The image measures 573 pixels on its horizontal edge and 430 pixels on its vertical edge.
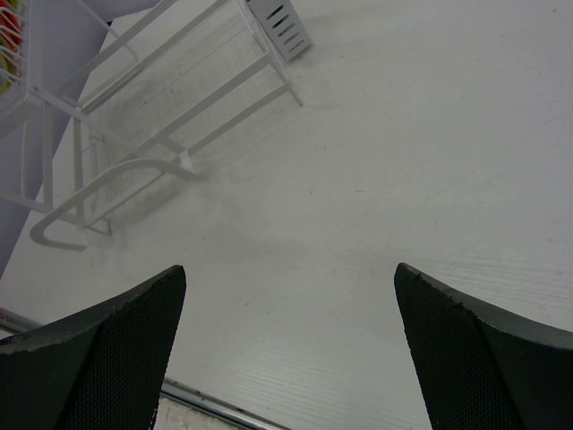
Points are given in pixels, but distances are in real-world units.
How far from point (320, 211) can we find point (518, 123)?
0.237 metres

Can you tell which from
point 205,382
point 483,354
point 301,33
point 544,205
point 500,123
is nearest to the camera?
point 483,354

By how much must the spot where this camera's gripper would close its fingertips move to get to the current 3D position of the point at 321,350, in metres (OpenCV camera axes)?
(0.032, 0.123, 0.232)

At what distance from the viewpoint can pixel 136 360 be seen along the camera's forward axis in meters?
0.101

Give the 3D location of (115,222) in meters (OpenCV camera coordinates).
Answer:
(-0.303, 0.003, 0.597)

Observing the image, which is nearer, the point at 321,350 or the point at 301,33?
the point at 321,350

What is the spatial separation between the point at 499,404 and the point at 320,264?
34.1 cm

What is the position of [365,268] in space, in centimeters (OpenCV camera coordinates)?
(8.0, 5.3, 39.1)

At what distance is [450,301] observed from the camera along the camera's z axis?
0.098 m

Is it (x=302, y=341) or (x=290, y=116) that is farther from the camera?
(x=290, y=116)

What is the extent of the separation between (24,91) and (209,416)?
397mm

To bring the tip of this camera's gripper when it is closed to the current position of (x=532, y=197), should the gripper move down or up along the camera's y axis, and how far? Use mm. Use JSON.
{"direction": "up", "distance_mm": 41}

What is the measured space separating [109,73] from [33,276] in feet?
1.471

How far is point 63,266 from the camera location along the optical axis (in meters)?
0.621

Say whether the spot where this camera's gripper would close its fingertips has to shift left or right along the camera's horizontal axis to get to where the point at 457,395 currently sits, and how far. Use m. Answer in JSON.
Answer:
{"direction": "right", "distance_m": 0.045}

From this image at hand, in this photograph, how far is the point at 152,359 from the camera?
0.368 feet

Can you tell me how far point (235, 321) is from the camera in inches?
17.28

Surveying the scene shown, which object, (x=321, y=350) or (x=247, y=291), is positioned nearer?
(x=321, y=350)

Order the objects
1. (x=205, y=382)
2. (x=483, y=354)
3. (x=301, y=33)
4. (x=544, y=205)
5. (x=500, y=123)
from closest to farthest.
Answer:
1. (x=483, y=354)
2. (x=544, y=205)
3. (x=500, y=123)
4. (x=205, y=382)
5. (x=301, y=33)

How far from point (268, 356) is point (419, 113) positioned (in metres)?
0.340

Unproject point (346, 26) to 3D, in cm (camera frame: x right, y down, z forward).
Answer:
(7.8, -28.8, 51.9)

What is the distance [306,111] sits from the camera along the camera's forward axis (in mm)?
498

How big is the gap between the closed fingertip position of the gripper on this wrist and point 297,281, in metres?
0.276

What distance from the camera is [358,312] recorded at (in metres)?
0.378

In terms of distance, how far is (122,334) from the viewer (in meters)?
0.093

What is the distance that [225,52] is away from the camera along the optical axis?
62.0cm

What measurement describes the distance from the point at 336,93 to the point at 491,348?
18.00 inches
